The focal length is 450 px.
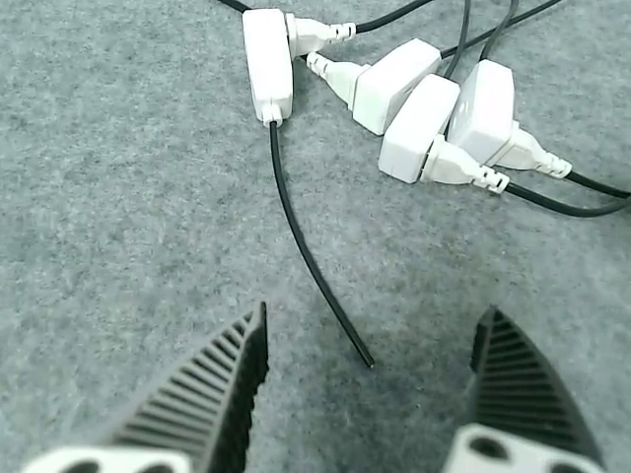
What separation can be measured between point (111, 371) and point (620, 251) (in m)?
0.210

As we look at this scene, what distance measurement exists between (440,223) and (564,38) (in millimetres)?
129

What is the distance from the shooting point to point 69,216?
0.589ft

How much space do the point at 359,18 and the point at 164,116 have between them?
11.2 cm

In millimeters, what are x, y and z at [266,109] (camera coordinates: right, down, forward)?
(-17, -54, 192)

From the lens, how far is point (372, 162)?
197 mm

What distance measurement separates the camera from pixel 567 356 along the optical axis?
0.176 m

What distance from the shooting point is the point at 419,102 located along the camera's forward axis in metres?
0.183

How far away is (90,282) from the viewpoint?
0.562ft

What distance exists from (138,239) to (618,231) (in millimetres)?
202

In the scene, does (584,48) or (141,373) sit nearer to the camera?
(141,373)

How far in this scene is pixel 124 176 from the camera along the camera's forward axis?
0.613ft

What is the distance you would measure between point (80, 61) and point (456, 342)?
207 millimetres

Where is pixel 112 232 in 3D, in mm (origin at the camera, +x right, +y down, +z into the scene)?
(-77, -2, 178)

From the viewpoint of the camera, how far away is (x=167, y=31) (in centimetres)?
21.7

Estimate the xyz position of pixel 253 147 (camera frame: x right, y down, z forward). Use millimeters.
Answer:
(-23, -39, 196)

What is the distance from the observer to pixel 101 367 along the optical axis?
0.163m

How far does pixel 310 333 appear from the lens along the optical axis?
0.564ft

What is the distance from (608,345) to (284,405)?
13.1 cm
